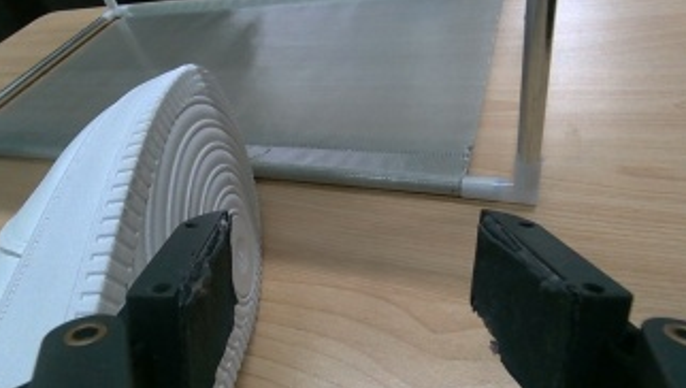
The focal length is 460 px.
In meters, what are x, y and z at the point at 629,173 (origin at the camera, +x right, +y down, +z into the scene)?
(0.139, -0.010, 0.233)

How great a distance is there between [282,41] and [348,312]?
0.279 m

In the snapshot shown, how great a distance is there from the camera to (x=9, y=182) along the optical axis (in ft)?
1.092

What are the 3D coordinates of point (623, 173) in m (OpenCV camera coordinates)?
(0.136, -0.010, 0.234)

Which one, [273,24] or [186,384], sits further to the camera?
[273,24]

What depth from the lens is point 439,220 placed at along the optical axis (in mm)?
233

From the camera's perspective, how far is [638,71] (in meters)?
0.290

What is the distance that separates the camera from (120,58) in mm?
450

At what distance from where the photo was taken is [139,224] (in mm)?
129

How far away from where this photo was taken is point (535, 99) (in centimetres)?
19.1

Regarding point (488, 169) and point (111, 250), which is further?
point (488, 169)

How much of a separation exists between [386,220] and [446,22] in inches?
8.23

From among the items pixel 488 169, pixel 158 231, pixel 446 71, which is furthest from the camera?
pixel 446 71

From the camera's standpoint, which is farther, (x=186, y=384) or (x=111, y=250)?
(x=111, y=250)

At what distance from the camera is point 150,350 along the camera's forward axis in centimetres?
6.6

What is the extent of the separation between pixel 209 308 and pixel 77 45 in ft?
1.753

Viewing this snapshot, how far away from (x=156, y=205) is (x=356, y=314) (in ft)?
0.335

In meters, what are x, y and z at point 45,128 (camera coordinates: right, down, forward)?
(-0.251, -0.055, 0.377)

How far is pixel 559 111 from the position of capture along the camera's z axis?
0.276 m

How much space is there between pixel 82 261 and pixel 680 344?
4.86 inches

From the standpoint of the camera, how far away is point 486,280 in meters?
0.093

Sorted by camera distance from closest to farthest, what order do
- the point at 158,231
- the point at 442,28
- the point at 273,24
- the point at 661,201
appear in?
the point at 158,231, the point at 661,201, the point at 442,28, the point at 273,24

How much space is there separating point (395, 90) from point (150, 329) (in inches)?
10.85
